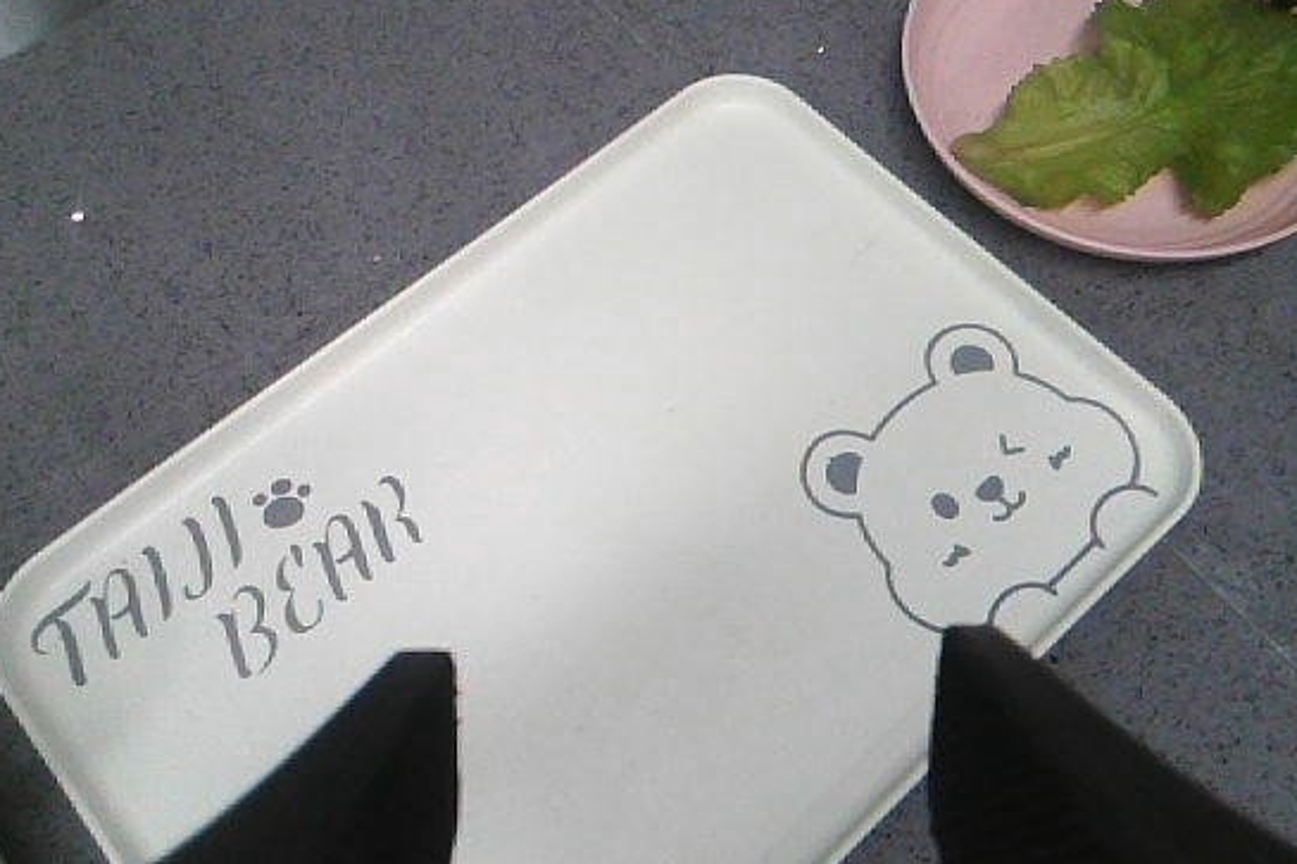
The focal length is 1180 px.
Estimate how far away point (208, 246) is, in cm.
48.5
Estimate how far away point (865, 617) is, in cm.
40.9
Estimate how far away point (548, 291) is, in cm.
46.8
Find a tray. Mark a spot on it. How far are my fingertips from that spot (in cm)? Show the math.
Where the fingertips would meet: pixel (684, 716), depth: about 12.0 cm
Tray: pixel (681, 458), depth: about 43.6 cm
Ahead = object depth - fingertip depth = 43.6 - 12.0 = 31.6 cm
Right of the fingertips: about 0.0 cm
Down from the fingertips: about -1.7 cm
Straight-line distance = sqrt(ahead^2 + right^2 + down^2) = sqrt(31.6^2 + 0.0^2 + (-1.7)^2) = 31.6 cm
